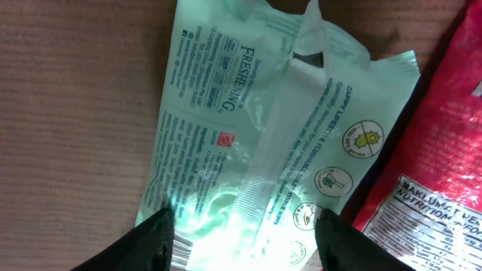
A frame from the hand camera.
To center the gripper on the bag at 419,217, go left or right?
Right.

